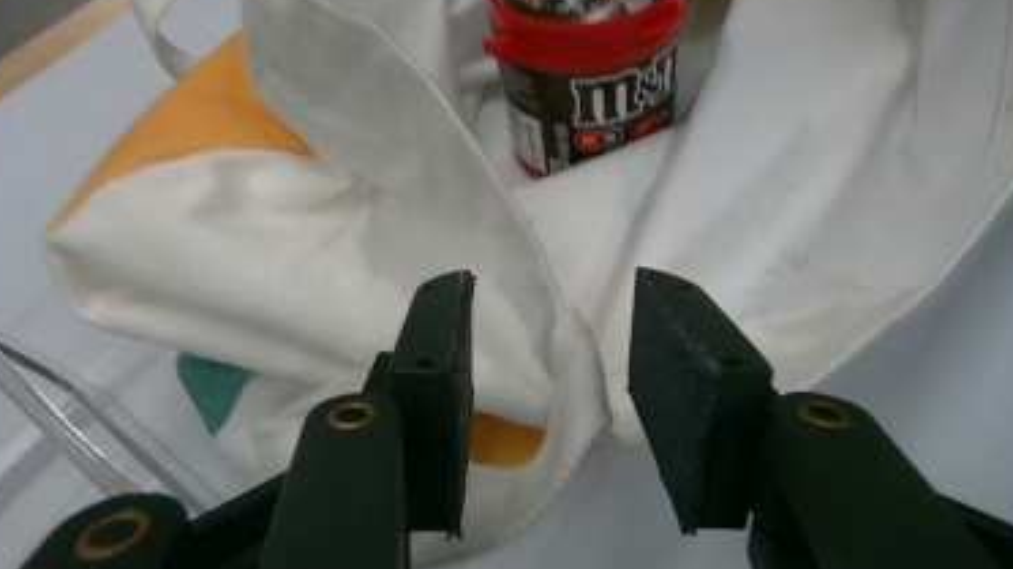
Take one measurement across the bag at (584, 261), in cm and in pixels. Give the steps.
Physical size ~ 25.8 cm
Opposite edges: (50, 261), (959, 261)
Apparent size = 959 - 50 = 909 px
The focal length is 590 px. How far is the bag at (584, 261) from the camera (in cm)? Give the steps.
Distance from the camera = focal length * physical size / apparent size = 590 * 25.8 / 909 = 16.7 cm
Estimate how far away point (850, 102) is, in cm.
19.3
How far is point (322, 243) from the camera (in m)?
0.15
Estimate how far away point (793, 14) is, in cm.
20.5
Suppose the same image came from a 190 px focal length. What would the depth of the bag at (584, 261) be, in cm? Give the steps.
Distance from the camera = focal length * physical size / apparent size = 190 * 25.8 / 909 = 5.4 cm
